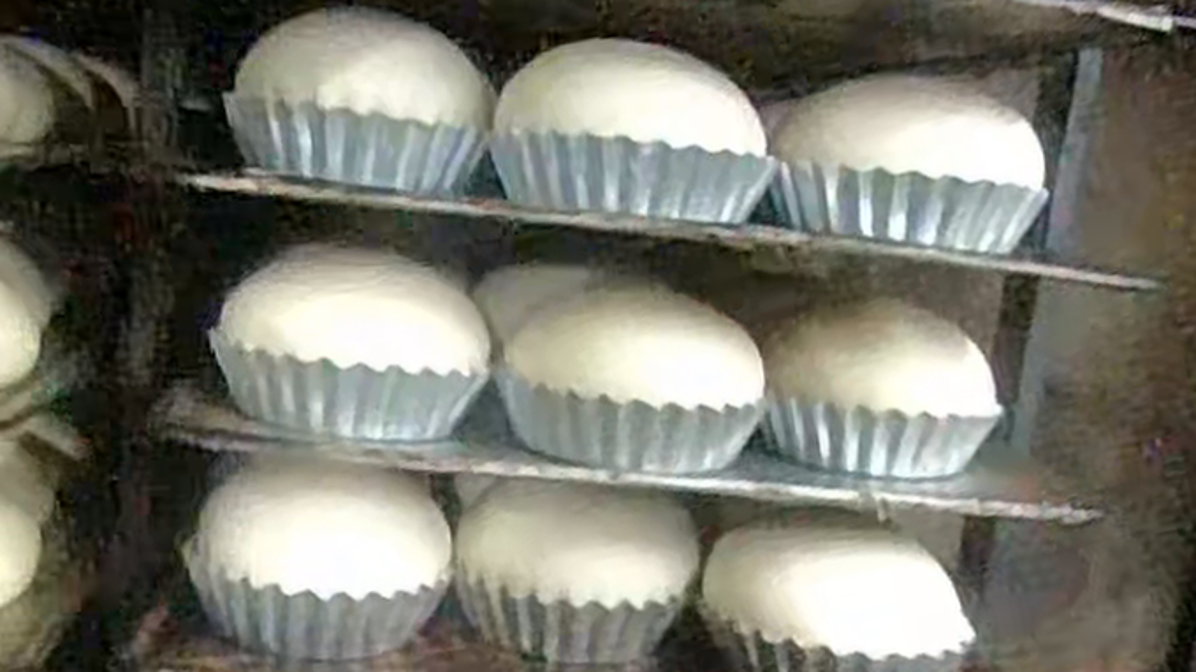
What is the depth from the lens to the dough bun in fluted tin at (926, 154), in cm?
47.2
